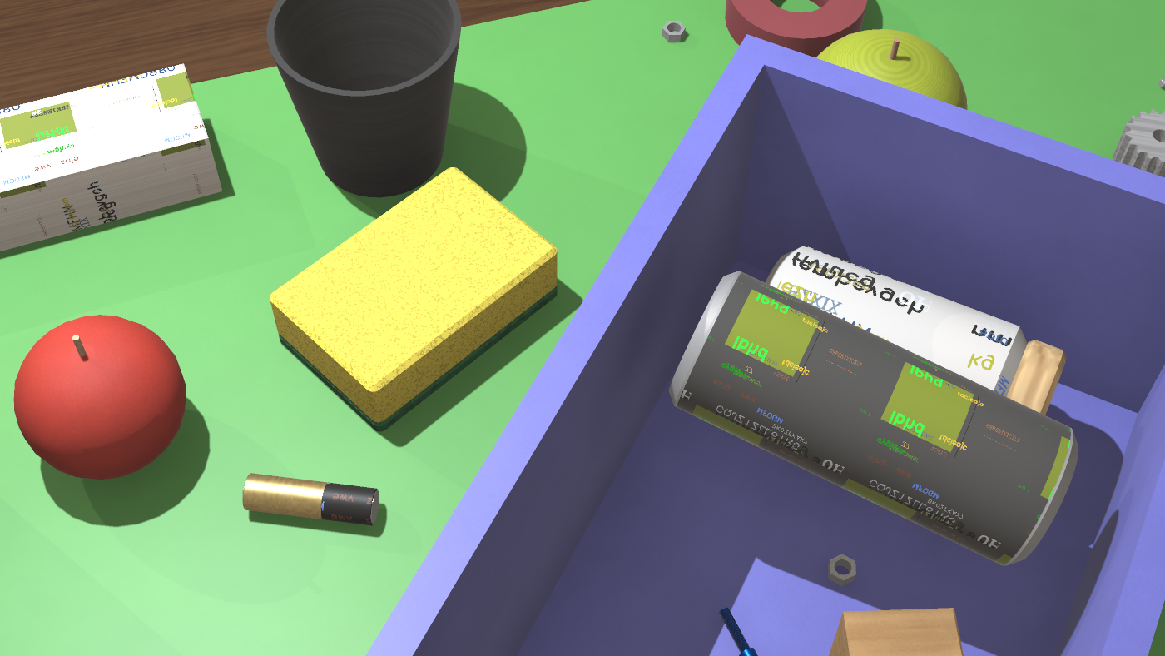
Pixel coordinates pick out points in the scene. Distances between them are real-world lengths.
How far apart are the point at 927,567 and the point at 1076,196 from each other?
14.8cm

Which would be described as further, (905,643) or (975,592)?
(975,592)

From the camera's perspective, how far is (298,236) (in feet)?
2.278

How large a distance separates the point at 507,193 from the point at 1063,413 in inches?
10.08

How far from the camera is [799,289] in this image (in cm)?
59.6

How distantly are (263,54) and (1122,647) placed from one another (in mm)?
1351

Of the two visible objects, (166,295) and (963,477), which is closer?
(963,477)

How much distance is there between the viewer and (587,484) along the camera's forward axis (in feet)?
1.907

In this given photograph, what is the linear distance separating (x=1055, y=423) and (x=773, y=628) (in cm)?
12.8

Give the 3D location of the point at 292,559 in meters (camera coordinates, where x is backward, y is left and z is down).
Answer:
(-0.603, 0.110, 0.088)

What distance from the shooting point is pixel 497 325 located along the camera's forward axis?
65.2cm

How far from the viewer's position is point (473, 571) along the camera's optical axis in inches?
18.84

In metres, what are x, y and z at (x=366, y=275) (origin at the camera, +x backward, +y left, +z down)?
(-0.642, 0.087, -0.021)

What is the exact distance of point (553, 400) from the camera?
1.651 ft

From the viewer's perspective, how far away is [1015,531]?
527 millimetres

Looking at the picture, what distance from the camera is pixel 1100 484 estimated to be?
0.622 m

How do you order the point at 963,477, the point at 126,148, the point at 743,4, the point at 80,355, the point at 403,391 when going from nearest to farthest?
the point at 963,477 < the point at 80,355 < the point at 403,391 < the point at 126,148 < the point at 743,4
